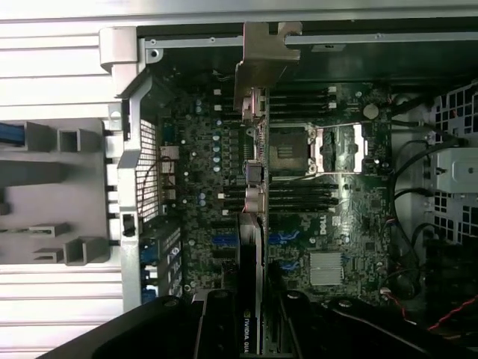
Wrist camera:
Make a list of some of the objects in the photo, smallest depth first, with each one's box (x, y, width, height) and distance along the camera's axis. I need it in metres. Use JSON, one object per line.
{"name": "black cable", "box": [389, 138, 71, 128], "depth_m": 0.326}
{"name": "black cable", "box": [390, 119, 68, 22], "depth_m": 0.372}
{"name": "black cable", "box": [411, 223, 32, 25], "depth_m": 0.375}
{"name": "green motherboard", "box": [162, 83, 229, 220], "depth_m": 0.389}
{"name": "black cable", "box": [389, 76, 87, 41], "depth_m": 0.399}
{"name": "black cable", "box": [394, 188, 40, 12], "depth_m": 0.403}

